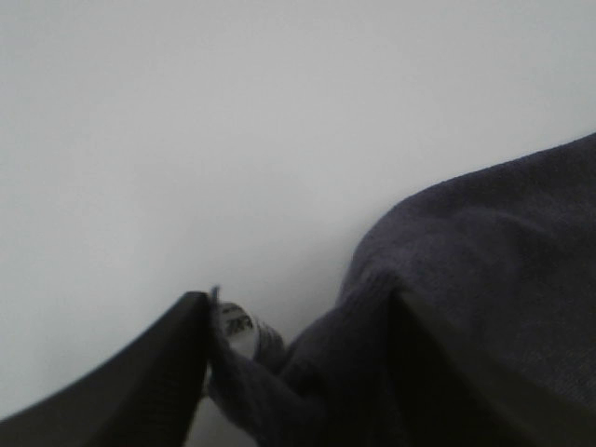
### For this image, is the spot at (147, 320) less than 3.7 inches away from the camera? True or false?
false

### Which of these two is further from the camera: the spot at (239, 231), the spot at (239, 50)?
the spot at (239, 50)

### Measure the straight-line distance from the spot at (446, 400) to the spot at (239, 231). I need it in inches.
6.3 inches

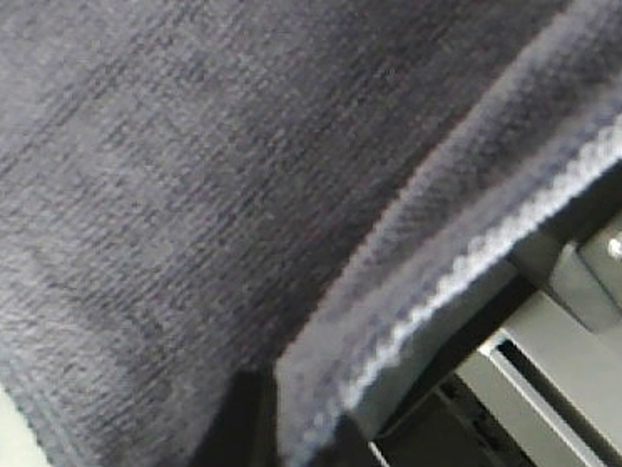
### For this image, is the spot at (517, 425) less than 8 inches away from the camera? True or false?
false

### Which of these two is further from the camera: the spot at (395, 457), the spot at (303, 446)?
the spot at (395, 457)

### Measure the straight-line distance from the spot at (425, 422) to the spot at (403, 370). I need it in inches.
1.4 inches

